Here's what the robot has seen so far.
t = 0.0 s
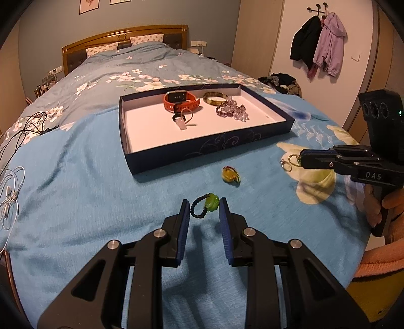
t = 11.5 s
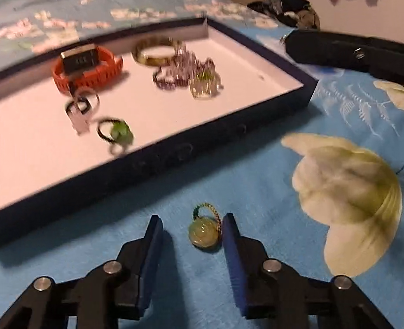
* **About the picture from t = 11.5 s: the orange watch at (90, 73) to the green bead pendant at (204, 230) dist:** 16.8 centimetres
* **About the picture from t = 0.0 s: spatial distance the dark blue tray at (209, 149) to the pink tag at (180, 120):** 7.8 centimetres
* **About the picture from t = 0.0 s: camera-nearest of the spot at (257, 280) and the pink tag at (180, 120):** the spot at (257, 280)
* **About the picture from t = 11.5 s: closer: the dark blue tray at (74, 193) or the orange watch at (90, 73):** the dark blue tray
